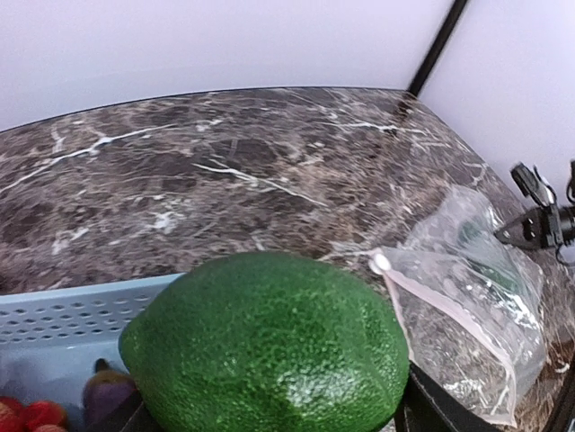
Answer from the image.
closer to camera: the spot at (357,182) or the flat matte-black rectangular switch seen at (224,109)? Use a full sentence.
The camera can't see the flat matte-black rectangular switch from here.
At which pixel can you see the green fruit, and how far away, in centimetres?
(270,346), 5.9 cm
